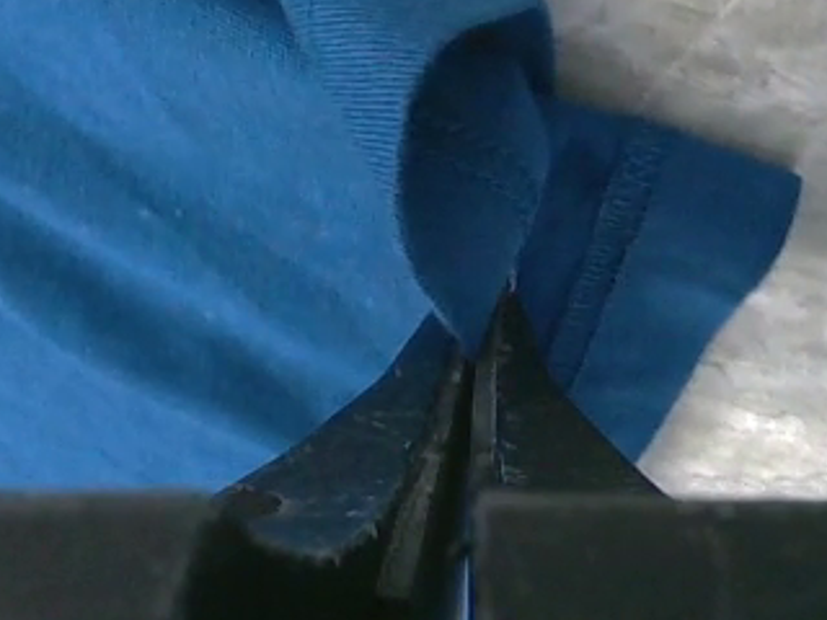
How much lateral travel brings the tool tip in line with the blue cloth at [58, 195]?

Left by 72 millimetres

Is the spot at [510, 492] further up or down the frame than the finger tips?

Down

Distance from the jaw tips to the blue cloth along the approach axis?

26 millimetres

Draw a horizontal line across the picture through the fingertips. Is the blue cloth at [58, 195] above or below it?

Above

